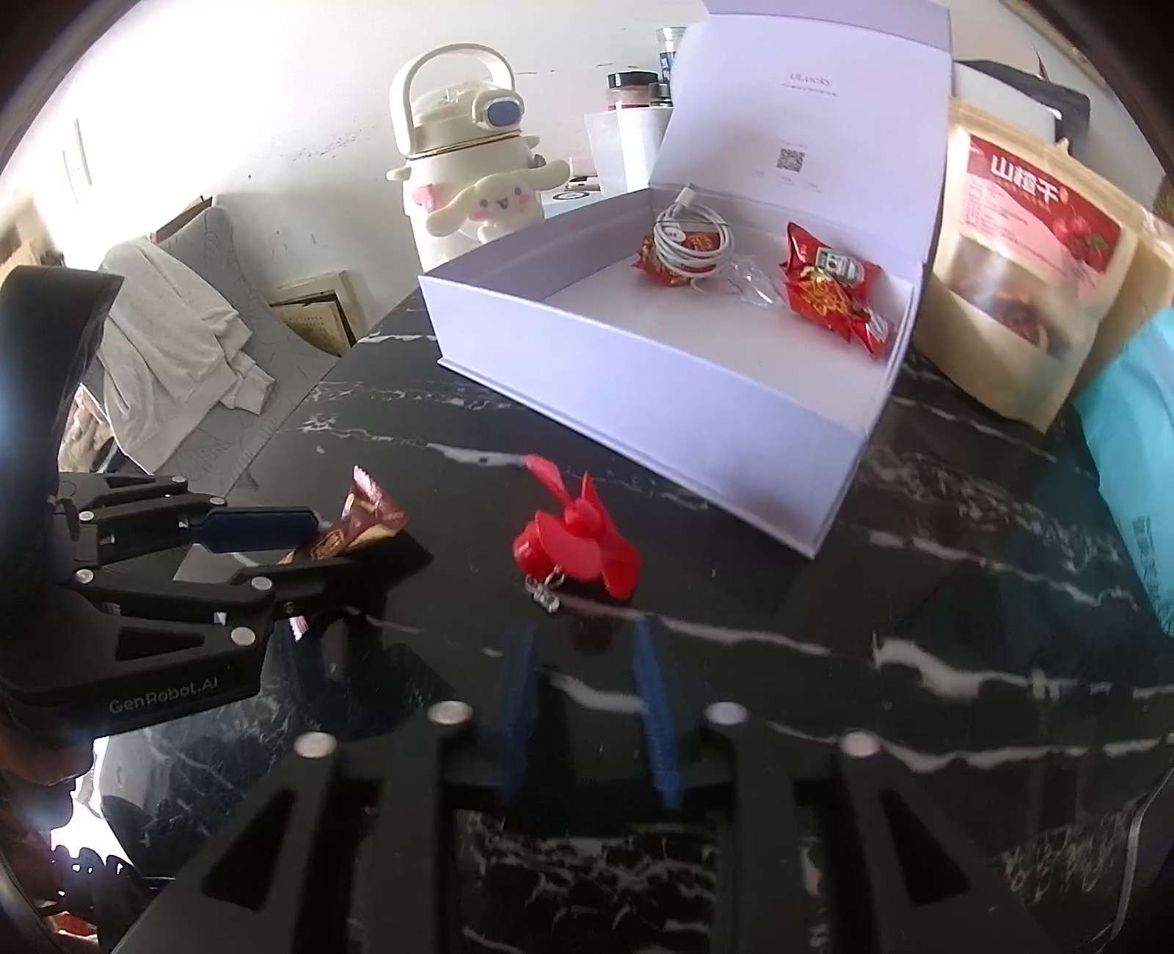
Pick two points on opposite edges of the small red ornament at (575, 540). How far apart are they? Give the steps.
Real size: about 3.2 cm
Endpoints: (568, 576), (590, 477)
Size in pixels = sqrt((590 - 568)^2 + (576 - 477)^2) = 101 px
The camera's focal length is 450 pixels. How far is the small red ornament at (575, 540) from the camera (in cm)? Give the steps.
Distance from the camera = focal length * real size / size in pixels = 450 * 3.2 / 101 = 14.3 cm
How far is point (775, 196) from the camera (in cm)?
23.9
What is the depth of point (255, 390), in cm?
63.9
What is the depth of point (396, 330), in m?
0.287
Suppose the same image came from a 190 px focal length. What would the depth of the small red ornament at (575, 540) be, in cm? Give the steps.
Distance from the camera = focal length * real size / size in pixels = 190 * 3.2 / 101 = 6.0 cm
